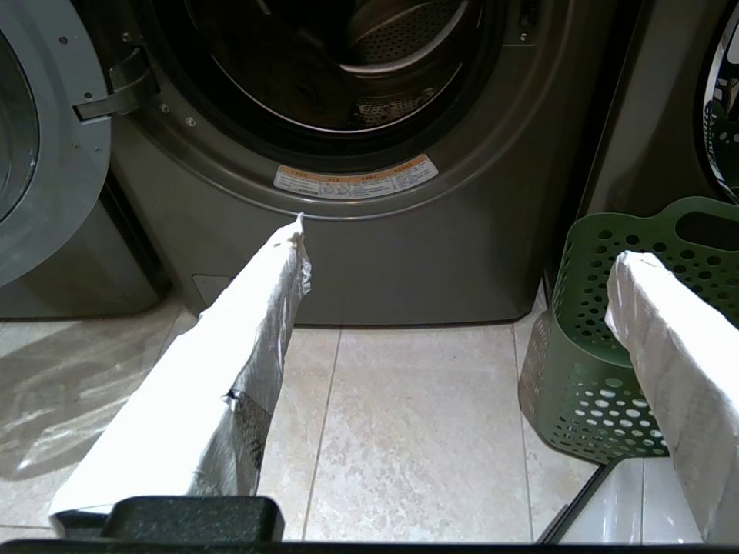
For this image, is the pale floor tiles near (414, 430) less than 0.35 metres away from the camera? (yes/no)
no
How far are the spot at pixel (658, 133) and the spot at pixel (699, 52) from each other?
approx. 0.107 metres
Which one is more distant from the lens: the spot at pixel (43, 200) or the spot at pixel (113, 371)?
the spot at pixel (113, 371)
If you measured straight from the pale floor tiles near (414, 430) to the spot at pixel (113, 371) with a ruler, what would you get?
approx. 0.574 metres
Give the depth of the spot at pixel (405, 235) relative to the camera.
approx. 0.797 metres
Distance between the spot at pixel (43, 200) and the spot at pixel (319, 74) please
approx. 0.602 metres
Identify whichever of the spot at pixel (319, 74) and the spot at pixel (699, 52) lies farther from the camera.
the spot at pixel (319, 74)
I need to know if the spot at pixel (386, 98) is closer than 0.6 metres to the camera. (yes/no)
no
